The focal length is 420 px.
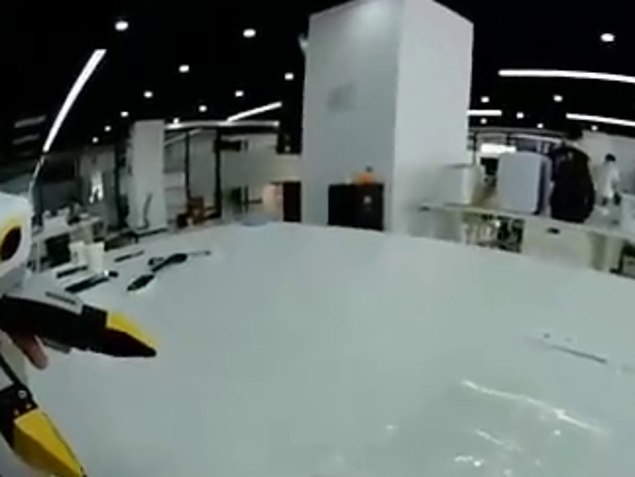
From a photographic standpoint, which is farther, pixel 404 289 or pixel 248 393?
pixel 404 289

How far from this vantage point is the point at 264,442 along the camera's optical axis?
339mm

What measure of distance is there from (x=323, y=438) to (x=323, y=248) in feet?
3.115

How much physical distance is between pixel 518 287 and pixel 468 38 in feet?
10.391

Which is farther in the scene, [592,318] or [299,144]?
[299,144]

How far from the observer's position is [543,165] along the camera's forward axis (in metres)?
2.311

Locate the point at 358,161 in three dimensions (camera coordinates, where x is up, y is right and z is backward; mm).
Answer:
(565, 278, -3016)

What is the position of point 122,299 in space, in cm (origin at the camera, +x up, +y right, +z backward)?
(-10.5, -44.2, -85.9)

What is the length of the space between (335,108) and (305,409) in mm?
3044

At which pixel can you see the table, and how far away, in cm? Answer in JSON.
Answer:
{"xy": [386, 307], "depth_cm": 69.6}

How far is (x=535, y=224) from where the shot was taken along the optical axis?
2.229m

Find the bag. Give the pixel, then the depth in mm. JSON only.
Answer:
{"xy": [474, 464], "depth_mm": 283}

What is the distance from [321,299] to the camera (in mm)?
755

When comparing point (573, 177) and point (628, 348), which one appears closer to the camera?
point (628, 348)

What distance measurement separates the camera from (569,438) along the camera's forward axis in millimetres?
294

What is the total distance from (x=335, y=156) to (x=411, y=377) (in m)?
2.863

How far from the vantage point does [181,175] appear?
6.591 m

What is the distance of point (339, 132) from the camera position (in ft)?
10.356

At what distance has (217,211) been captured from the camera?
6.835 metres
